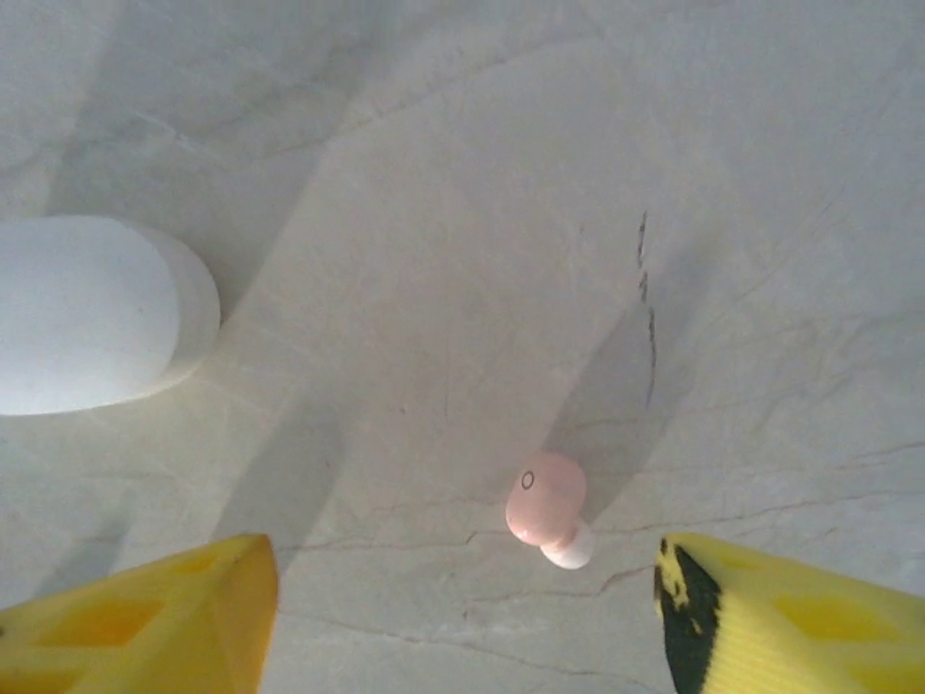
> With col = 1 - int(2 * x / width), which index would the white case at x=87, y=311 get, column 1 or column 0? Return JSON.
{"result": "column 1"}
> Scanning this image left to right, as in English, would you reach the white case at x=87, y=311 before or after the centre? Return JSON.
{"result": "before"}
